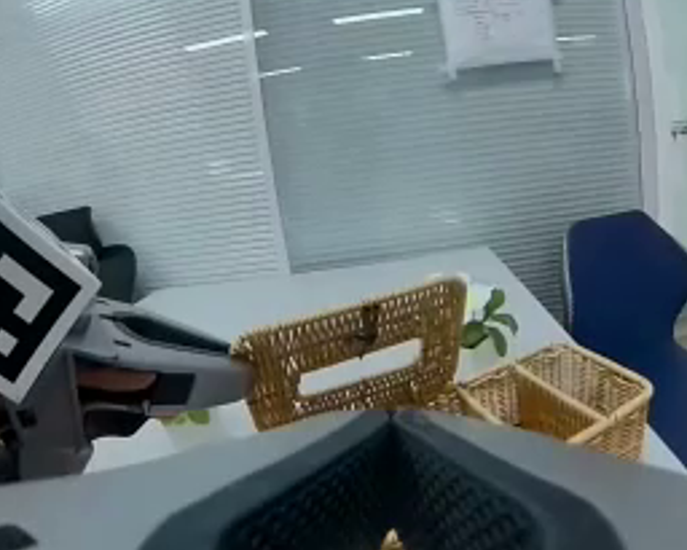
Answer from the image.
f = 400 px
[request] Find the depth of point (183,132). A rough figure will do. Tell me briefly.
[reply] 111 cm or so.
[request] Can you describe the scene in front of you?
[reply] A gripper is holding a woven wicker panel with a rectangular opening above a pale table. A divided wicker basket and some green leaves are also on the table, with a dark blue chair to the right. Behind the table are large panels with horizontal blinds and a white sheet hanging near the top.
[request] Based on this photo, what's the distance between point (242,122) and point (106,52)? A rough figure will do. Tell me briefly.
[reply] 52 cm or so.
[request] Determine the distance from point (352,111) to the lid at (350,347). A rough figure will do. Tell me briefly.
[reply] Approximately 90 cm.
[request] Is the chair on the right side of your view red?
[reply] No, it's dark blue.
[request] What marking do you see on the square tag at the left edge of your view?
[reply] It has a black-and-white blocky pattern, like a fiducial marker.
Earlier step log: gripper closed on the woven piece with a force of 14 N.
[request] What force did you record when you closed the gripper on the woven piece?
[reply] I recorded a force of 14 N.
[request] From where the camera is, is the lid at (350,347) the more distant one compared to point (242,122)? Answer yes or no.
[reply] No.
